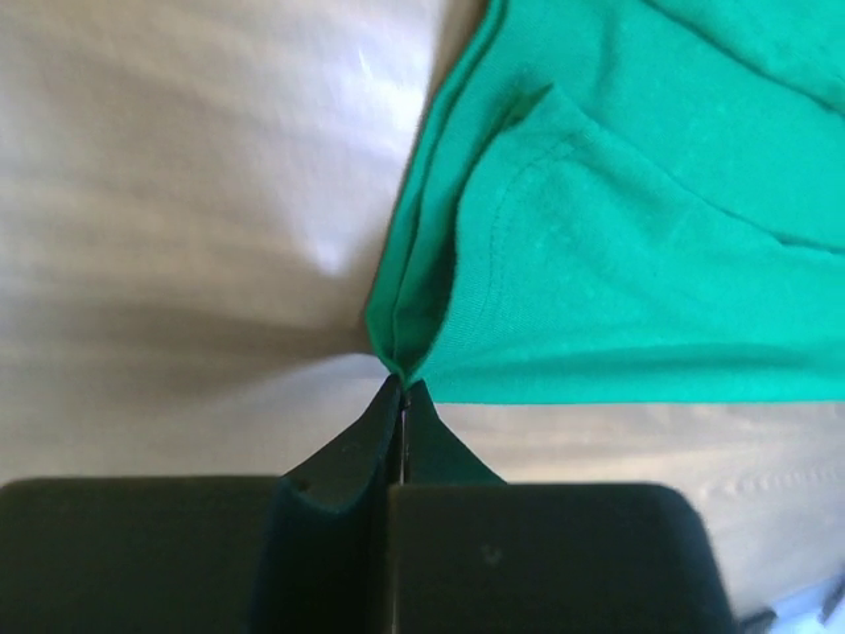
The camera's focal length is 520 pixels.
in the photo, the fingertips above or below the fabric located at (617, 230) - Below
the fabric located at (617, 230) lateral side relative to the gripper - Right
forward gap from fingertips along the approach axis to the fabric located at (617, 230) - 62 mm
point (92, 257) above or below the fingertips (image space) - Above
